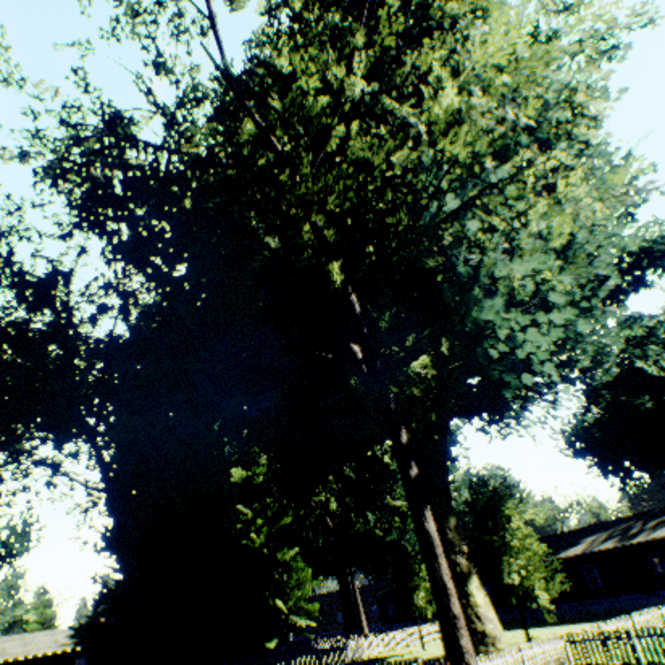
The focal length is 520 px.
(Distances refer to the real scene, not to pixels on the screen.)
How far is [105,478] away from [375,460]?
20082mm

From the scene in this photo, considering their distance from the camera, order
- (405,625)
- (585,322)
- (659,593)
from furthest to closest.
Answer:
(405,625) > (659,593) > (585,322)

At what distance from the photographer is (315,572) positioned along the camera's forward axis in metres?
61.0

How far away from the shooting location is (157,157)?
14.0 meters

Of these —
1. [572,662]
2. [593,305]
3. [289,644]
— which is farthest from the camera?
[289,644]

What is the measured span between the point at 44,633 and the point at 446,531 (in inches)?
1883

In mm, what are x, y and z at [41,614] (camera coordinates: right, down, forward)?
(-38712, 37565, 62603)

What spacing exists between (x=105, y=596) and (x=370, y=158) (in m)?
23.7

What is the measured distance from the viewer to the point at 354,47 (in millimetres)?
11947

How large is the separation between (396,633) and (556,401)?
2690 centimetres

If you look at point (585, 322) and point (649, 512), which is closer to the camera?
point (585, 322)

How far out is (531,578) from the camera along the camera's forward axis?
67.2 feet

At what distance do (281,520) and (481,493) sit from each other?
31.6 meters

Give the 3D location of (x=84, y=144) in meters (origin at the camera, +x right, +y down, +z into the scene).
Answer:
(-6.15, -4.50, 13.10)

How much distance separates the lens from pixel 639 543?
119 feet

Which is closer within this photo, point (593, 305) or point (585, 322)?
point (585, 322)

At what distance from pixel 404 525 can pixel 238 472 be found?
2200 cm

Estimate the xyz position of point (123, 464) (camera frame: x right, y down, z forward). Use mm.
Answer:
(-8701, 5571, 20476)

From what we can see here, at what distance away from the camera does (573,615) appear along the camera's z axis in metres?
38.9

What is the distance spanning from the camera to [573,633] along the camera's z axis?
18534 millimetres

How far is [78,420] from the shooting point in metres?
18.1

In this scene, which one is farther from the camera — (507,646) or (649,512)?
(649,512)

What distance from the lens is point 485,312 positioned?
17204 millimetres
